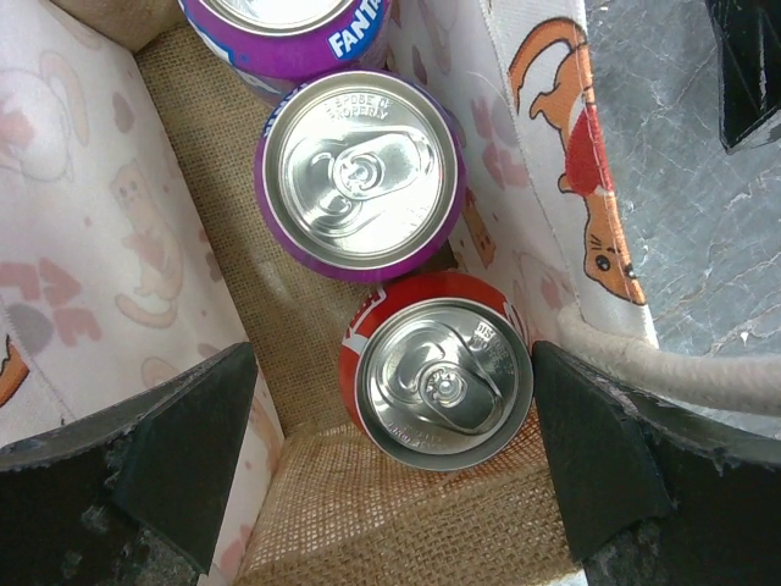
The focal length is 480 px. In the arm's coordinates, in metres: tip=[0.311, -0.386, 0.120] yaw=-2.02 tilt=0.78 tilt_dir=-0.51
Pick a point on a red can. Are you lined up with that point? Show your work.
Red can: pixel (437, 381)
Where the gripper would land if lowered vertically: (390, 353)
Gap right in the image ≈ 0.013 m
Gap up in the image ≈ -0.006 m
Image right, in the arm's axes = (cos(yaw), sin(yaw)) = (cos(-2.02), sin(-2.02)) = (-0.434, -0.901)
Image up, in the arm's axes = (-sin(yaw), cos(yaw)) = (0.901, -0.434)
Move = gap right · image right + gap up · image up = 0.013 · (-0.434, -0.901) + (-0.006) · (0.901, -0.434) = (-0.011, -0.009) m
New position = tip + move = (0.311, -0.386) + (-0.011, -0.009) = (0.300, -0.395) m
Length of the move = √((-0.011)² + (-0.009)²) = 0.014 m
Lined up (within 0.02 m)? 0.014 < 0.02, so yes
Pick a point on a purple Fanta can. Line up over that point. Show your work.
Purple Fanta can: pixel (287, 31)
Where the gripper would land if lowered vertically: (390, 353)
Gap right in the image ≈ -0.027 m
Gap up in the image ≈ 0.091 m
Image right, in the arm's axes = (cos(yaw), sin(yaw)) = (cos(-2.02), sin(-2.02)) = (-0.434, -0.901)
Image up, in the arm's axes = (-sin(yaw), cos(yaw)) = (0.901, -0.434)
Move = gap right · image right + gap up · image up = -0.027 · (-0.434, -0.901) + 0.091 · (0.901, -0.434) = (0.094, -0.015) m
New position = tip + move = (0.311, -0.386) + (0.094, -0.015) = (0.405, -0.401) m
Length of the move = √(0.094² + (-0.015)²) = 0.095 m
Lined up before the move (within 0.02 m)? 0.095 ≥ 0.02, so no
